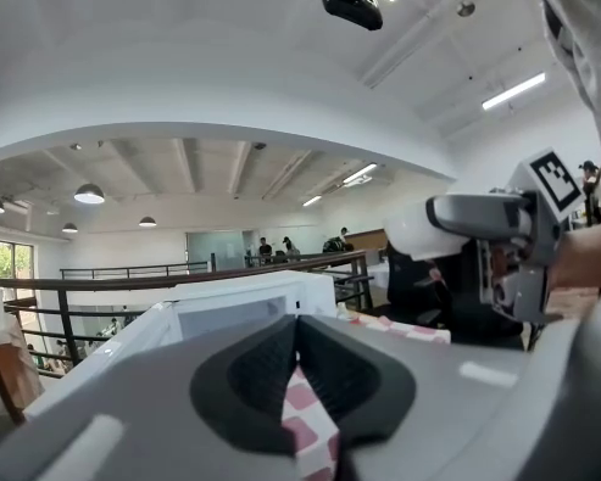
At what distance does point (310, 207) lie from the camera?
261.77 inches

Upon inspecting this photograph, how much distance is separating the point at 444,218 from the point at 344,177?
5.912 metres

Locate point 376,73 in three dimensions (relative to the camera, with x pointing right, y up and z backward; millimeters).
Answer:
(1246, 2612, -2134)

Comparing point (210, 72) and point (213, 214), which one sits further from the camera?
point (213, 214)

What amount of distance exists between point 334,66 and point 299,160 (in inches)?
105.74

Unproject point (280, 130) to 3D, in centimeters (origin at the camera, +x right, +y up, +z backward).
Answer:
(-18.7, 108.6, -162.3)

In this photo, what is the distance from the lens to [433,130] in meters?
3.390

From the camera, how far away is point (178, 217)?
5.527 meters

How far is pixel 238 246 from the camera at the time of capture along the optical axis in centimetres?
631.0

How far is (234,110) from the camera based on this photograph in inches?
56.19

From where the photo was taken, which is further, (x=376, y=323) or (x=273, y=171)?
(x=273, y=171)

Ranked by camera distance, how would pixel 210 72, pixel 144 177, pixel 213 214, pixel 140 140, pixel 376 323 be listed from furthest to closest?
1. pixel 213 214
2. pixel 144 177
3. pixel 140 140
4. pixel 210 72
5. pixel 376 323

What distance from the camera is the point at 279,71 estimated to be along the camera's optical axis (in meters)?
1.700

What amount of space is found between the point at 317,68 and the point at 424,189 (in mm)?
4292

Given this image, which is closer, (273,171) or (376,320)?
(376,320)

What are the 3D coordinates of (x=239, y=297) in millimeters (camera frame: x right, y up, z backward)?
(-162, -156, -471)

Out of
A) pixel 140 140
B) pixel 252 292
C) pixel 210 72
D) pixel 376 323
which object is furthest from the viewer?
pixel 140 140

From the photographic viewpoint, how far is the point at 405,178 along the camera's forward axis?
199.23 inches

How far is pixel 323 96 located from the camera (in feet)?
6.412

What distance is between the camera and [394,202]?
17.467 feet

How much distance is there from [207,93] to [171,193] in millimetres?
5488

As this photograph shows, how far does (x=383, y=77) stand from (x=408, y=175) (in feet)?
11.556

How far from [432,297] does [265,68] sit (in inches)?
114.25
